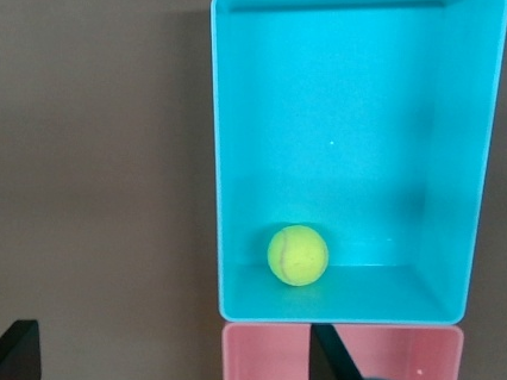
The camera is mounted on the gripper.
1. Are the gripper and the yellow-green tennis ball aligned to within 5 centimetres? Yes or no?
No
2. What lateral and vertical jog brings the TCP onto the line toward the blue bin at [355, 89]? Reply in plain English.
The alignment correction needed for the blue bin in the gripper's frame is 16.9 centimetres to the right and 10.2 centimetres up.
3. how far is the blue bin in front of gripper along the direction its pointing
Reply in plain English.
Measured along the approach axis, the fingertips are short of the blue bin by 33.5 centimetres.
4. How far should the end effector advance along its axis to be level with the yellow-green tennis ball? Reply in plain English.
To be level with the yellow-green tennis ball, the gripper must still advance 31.9 centimetres.
